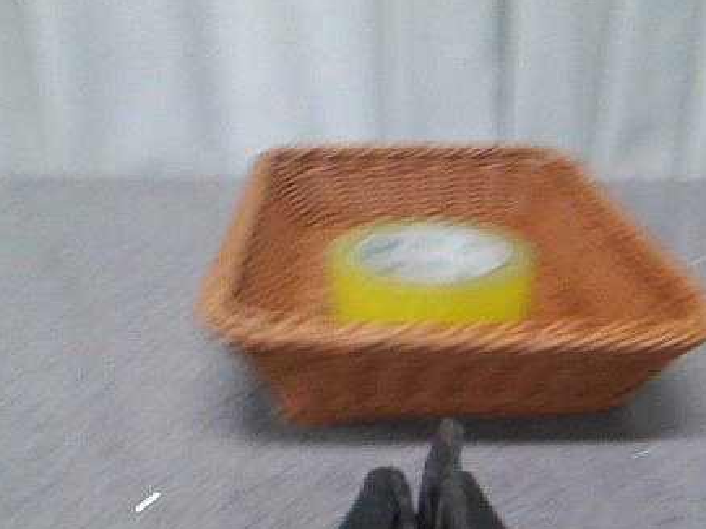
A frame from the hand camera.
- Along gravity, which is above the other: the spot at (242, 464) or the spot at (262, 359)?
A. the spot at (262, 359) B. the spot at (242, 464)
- A.
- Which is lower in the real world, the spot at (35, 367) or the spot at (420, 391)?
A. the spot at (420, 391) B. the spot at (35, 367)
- B.
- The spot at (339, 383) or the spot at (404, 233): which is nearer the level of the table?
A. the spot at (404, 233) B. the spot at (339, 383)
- B.
